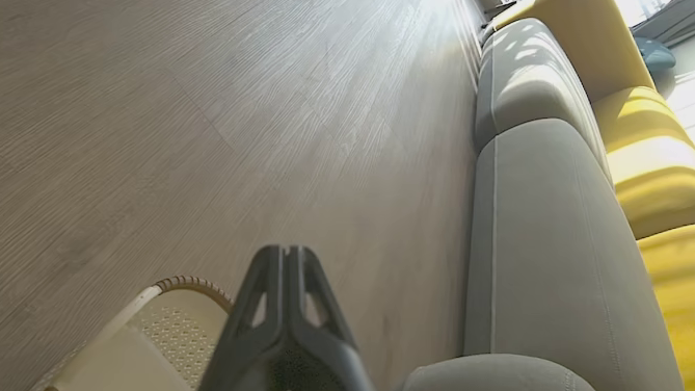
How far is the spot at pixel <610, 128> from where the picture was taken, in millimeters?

~2594 mm

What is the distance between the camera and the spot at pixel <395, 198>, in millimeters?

~1243 mm

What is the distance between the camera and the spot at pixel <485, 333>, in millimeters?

~1120 mm

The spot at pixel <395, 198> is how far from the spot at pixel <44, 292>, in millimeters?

~875 mm

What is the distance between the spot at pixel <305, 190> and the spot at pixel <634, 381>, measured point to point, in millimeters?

~661 mm

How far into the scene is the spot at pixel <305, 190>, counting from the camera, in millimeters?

~943 mm

